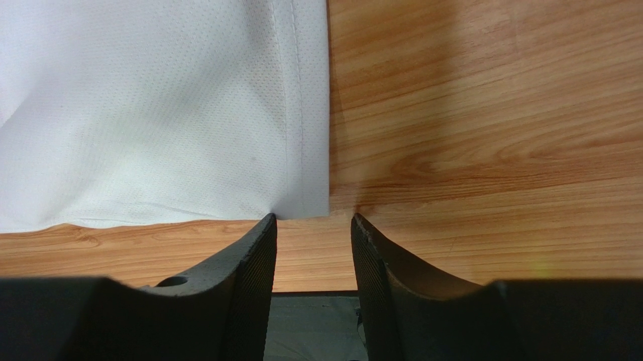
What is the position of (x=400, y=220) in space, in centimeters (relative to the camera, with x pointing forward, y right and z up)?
(14.5, 3.7, -1.8)

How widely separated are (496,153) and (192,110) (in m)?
0.12

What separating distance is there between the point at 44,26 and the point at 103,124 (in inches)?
1.64

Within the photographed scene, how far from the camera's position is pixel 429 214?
140 mm

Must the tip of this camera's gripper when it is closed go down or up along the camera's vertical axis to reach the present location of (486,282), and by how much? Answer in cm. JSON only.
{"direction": "down", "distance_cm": 3.3}

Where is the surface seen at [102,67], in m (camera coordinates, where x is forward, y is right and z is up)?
(0.130, -0.087, 0.046)

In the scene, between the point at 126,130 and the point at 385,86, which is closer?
the point at 385,86

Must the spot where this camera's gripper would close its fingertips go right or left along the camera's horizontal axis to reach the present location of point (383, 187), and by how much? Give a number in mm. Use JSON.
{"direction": "right", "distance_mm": 28}

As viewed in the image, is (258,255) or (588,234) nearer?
(258,255)

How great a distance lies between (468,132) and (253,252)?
0.279ft

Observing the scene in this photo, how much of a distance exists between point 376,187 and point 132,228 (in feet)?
0.48

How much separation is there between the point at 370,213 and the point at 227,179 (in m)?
0.07

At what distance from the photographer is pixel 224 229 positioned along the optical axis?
17.4 centimetres

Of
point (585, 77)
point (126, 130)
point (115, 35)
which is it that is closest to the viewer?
point (585, 77)

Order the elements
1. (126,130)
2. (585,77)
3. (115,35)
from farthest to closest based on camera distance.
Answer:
(126,130), (115,35), (585,77)

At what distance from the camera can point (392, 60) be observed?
10.7 centimetres

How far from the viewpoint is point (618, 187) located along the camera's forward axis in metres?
0.12

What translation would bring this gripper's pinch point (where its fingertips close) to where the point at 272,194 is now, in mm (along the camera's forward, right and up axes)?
(2, -21, 10)

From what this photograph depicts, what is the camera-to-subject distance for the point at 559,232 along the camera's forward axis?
0.430 feet

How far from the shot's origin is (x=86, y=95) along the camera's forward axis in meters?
0.14

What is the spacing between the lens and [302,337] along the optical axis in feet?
0.71

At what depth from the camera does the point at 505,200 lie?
12.8cm

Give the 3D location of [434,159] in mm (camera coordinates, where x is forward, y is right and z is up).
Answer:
(125, 45, 8)

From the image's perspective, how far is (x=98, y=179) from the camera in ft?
0.55

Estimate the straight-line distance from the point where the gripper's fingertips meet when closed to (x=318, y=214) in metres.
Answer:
0.003

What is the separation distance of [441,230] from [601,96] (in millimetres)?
73
